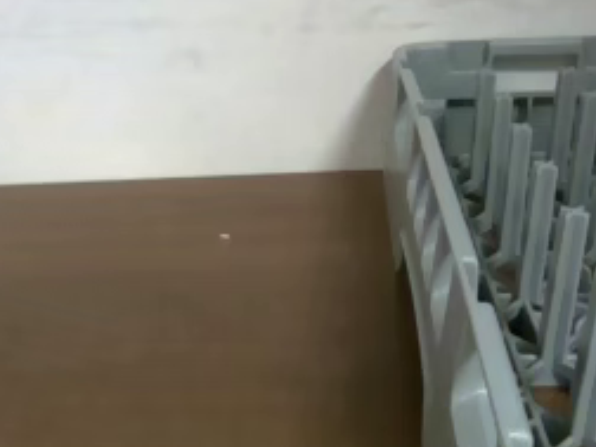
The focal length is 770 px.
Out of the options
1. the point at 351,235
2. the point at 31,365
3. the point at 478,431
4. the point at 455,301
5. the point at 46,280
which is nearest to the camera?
the point at 478,431

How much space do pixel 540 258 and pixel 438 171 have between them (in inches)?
3.48

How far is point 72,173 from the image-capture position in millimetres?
620

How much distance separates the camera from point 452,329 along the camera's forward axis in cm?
27.6

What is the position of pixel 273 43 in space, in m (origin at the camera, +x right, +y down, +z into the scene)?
(-0.019, -0.132, 0.574)

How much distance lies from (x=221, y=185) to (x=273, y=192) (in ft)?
0.144

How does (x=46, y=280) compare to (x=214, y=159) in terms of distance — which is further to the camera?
(x=214, y=159)

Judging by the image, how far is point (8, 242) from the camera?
0.534 m

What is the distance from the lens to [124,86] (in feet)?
1.931

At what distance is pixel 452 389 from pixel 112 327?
232 millimetres

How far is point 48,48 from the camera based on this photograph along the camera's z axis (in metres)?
0.576

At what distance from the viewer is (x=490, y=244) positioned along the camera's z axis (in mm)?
480

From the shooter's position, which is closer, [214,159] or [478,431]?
[478,431]

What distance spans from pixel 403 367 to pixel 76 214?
0.294m

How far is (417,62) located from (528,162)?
0.138 meters

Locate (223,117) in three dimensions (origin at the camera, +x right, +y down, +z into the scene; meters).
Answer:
(-0.058, -0.082, 0.599)

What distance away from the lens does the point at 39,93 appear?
1.937 feet

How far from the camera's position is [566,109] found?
562mm

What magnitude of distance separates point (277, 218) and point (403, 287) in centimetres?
12.4

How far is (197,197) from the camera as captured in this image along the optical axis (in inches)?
23.04

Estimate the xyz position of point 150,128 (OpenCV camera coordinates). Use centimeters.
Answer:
(-11.7, -7.4, 60.3)

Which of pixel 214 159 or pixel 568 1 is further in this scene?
pixel 214 159

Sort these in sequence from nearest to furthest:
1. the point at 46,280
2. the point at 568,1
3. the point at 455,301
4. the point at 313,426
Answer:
1. the point at 455,301
2. the point at 313,426
3. the point at 46,280
4. the point at 568,1
